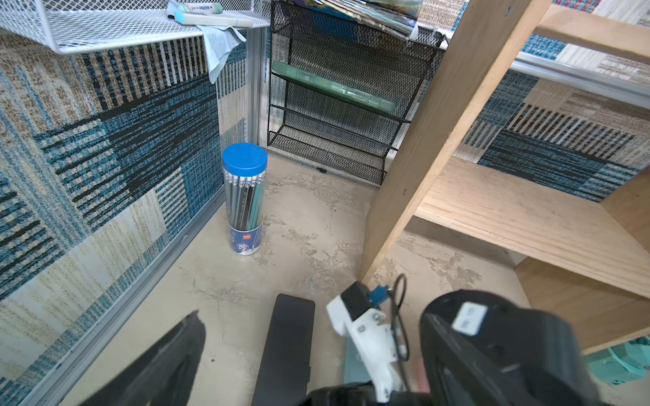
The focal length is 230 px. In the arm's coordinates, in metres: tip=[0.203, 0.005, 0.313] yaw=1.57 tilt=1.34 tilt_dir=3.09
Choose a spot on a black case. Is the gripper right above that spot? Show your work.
Black case: pixel (286, 351)
Going straight down, the gripper lands: below the image
Gap right in the image ~ 0.019 m
Gap up in the image ~ 0.082 m
Image right, in the arm's axes = (cos(yaw), sin(yaw)) = (cos(1.57), sin(1.57)) = (0.001, 1.000)
Image up, in the arm's axes = (-sin(yaw), cos(yaw)) = (-1.000, 0.001)
Move = gap right * image right + gap up * image up = 0.019 * (0.001, 1.000) + 0.082 * (-1.000, 0.001) = (-0.082, 0.019) m
Goal = tip + move = (0.203, 0.005) + (-0.082, 0.019) = (0.121, 0.024) m
Distance to move = sqrt((-0.082)**2 + 0.019**2) = 0.084 m
Lined up (within 0.02 m)? 0.084 >= 0.02, so no
